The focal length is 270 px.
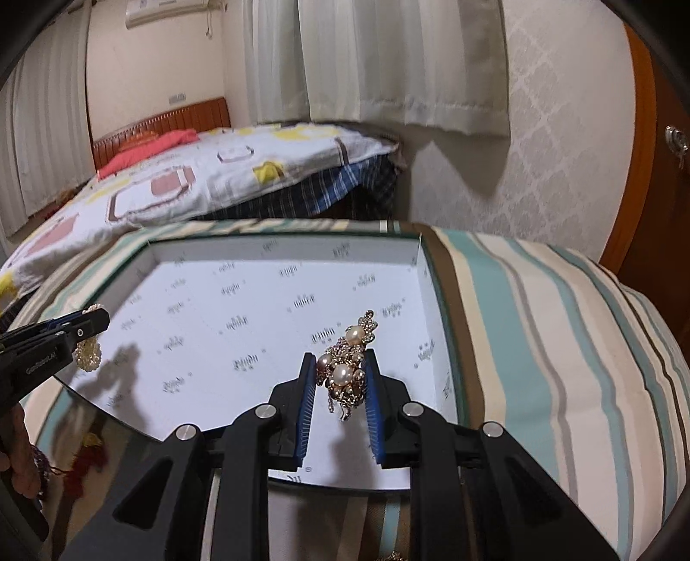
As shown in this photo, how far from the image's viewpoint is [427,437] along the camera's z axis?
0.062 meters

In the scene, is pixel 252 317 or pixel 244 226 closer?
pixel 252 317

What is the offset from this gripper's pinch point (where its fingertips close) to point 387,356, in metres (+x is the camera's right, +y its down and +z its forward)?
(0.033, 0.005, 0.047)

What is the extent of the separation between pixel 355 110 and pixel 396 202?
1.241 feet

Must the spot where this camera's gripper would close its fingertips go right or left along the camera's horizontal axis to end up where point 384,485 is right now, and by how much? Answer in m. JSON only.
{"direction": "right", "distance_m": 0.024}

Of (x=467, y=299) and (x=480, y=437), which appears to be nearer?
(x=480, y=437)

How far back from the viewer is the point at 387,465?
62 millimetres

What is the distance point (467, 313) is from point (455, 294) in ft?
0.076

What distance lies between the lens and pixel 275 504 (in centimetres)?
10.4

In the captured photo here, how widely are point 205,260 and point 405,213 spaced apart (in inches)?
32.07

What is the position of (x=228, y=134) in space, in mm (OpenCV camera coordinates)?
(-658, -980, 1290)

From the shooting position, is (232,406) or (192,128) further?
(192,128)

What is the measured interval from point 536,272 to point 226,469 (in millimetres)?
319

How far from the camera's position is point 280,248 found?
0.857ft

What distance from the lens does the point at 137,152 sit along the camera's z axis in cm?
136.4

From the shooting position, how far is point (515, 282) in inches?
8.70

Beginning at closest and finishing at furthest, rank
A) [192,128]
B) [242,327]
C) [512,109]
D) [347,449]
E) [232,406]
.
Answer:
[347,449], [232,406], [242,327], [512,109], [192,128]

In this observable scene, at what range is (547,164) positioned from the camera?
0.434 metres

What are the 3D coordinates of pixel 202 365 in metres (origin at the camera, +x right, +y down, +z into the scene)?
(-0.100, 0.051, 0.173)

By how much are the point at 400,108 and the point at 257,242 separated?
70.7 centimetres

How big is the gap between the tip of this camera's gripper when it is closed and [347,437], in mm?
44

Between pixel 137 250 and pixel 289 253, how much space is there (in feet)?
0.655

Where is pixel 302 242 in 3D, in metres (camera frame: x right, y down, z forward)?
(-0.034, -0.053, 0.255)

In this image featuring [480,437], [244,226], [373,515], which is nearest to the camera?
[480,437]

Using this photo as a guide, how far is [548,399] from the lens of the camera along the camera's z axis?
0.430 feet

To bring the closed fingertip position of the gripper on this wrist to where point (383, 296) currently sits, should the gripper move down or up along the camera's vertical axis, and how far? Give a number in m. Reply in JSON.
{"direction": "up", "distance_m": 0.036}

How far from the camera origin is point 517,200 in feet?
1.822
